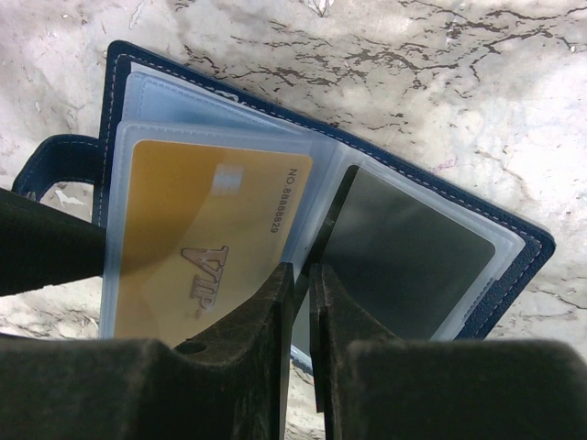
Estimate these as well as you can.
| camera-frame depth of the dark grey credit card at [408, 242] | 13.2 cm |
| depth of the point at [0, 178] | 22.3 cm |
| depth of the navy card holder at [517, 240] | 12.0 cm |
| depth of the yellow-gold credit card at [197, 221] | 12.3 cm |
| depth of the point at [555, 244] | 11.8 cm |
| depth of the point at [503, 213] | 12.1 cm |
